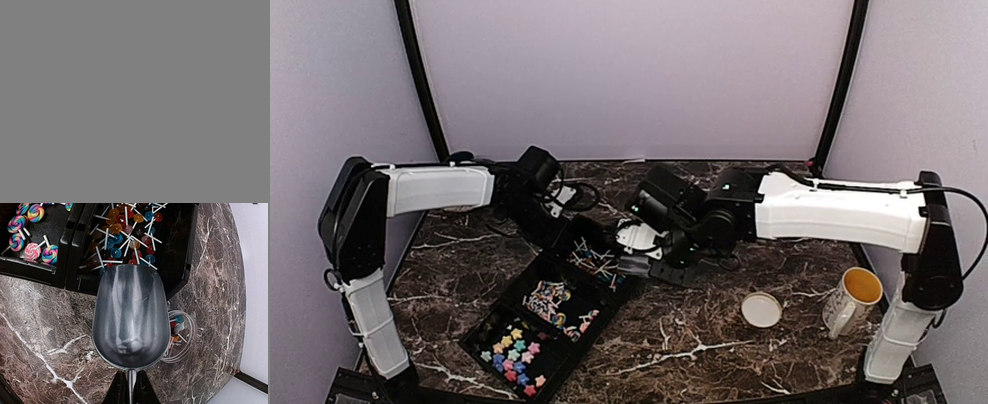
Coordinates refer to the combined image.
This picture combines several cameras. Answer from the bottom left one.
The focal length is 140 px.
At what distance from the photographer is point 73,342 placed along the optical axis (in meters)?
0.204

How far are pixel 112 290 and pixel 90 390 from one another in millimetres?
214

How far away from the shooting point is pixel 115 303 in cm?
10.6

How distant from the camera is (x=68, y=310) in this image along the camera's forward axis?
0.641ft

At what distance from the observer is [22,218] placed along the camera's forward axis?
12.6cm

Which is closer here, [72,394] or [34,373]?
[34,373]

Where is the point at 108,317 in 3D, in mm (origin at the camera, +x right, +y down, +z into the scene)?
(-15, 10, 100)

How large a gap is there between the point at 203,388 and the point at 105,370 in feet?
1.194

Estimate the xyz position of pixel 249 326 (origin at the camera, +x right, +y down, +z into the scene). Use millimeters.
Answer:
(492, 94, 442)

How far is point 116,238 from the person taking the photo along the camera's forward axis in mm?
174

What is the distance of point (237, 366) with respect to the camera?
1.589 ft

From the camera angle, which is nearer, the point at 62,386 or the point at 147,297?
the point at 147,297

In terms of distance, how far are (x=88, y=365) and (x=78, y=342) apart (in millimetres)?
46

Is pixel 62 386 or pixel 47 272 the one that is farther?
pixel 62 386

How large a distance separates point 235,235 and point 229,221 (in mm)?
52

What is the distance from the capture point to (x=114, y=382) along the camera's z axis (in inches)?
2.98

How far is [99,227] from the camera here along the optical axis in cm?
16.2
